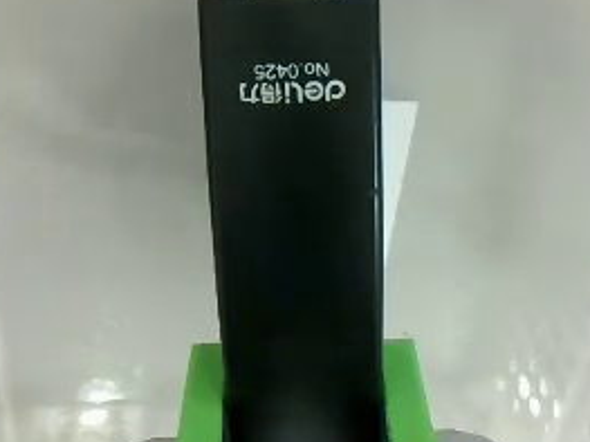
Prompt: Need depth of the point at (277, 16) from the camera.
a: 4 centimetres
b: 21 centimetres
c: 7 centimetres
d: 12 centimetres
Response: d: 12 centimetres

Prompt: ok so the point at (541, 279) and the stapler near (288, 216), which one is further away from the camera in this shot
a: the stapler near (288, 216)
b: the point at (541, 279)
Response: b: the point at (541, 279)

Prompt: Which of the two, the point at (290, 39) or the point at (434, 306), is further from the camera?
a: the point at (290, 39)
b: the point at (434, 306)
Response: b: the point at (434, 306)

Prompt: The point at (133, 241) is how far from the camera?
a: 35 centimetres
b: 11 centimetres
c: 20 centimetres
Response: c: 20 centimetres

